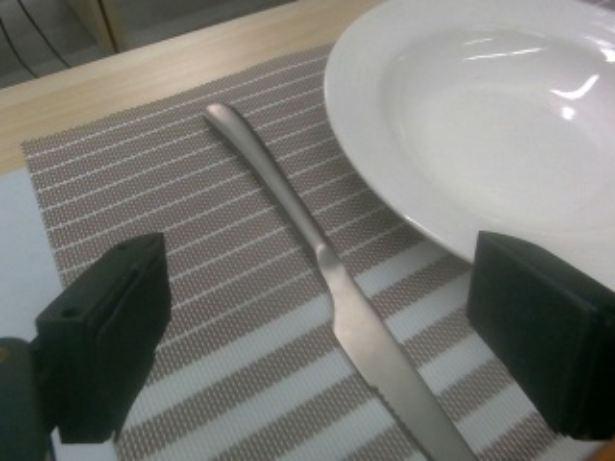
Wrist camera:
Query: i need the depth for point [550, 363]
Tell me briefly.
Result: 7.5cm from the camera.
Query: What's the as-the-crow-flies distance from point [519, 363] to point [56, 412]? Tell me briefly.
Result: About 8.3cm, straight-line.
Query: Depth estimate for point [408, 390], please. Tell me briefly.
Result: Approximately 16.2cm.
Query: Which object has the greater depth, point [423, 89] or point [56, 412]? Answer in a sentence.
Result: Point [423, 89] is further away.
